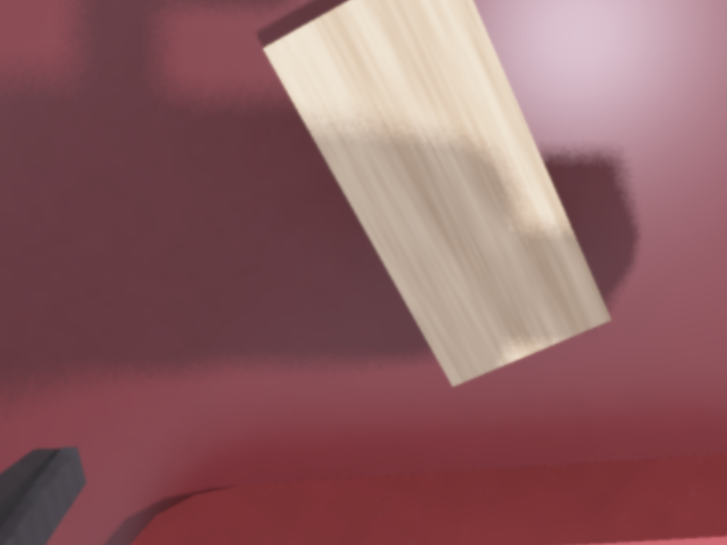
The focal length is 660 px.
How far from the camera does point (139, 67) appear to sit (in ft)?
0.476

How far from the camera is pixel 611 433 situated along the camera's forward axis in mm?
173

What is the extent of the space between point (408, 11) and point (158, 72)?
0.060 metres

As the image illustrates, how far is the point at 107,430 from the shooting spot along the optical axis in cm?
18.3

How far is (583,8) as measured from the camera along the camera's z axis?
0.133 meters

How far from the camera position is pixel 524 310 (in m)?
0.134

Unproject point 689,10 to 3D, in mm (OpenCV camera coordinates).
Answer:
(67, -54, 132)

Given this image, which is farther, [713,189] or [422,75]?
[713,189]

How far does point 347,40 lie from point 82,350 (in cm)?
10.8

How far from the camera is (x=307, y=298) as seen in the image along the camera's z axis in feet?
0.536

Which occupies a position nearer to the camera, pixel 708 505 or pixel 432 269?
pixel 432 269

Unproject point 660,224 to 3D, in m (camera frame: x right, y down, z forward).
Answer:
(0.069, -0.011, 0.150)

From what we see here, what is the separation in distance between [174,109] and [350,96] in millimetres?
48

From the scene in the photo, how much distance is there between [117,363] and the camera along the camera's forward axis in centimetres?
17.5

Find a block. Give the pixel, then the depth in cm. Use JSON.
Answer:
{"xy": [441, 173], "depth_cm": 12.4}

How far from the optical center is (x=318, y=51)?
0.385ft

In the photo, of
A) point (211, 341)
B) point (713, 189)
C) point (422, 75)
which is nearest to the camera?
point (422, 75)

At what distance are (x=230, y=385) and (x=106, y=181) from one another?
2.32 inches
